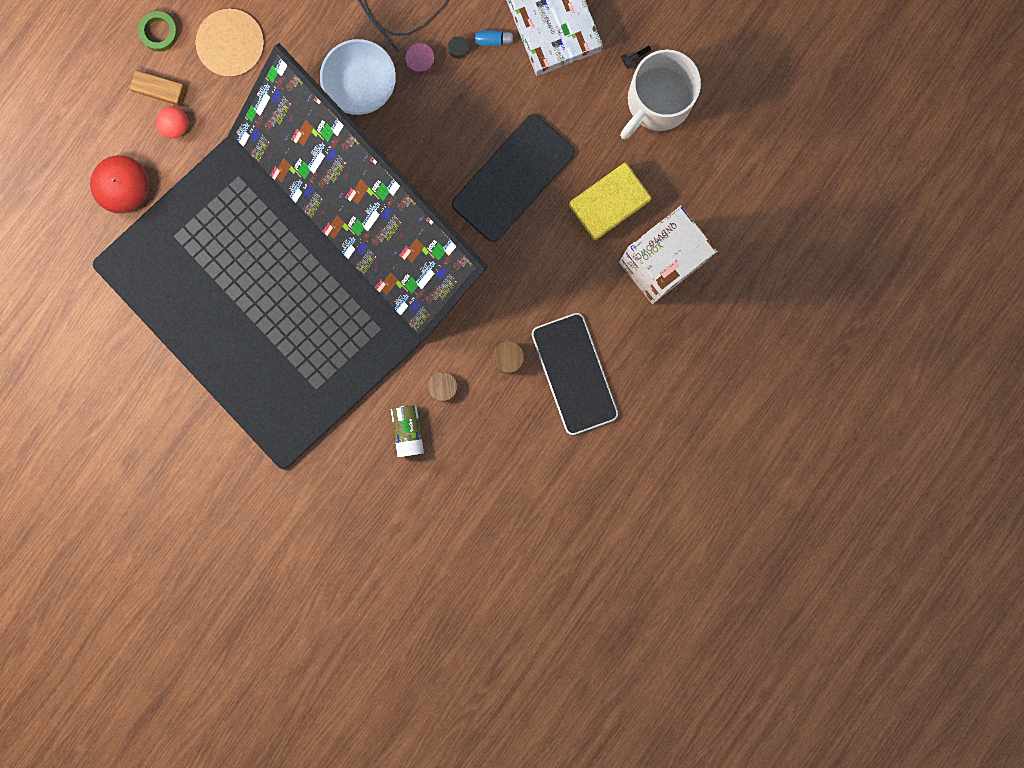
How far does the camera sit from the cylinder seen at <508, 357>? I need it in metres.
2.45 m

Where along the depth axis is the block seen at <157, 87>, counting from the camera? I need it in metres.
2.47 m

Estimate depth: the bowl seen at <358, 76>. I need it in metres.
2.49 m

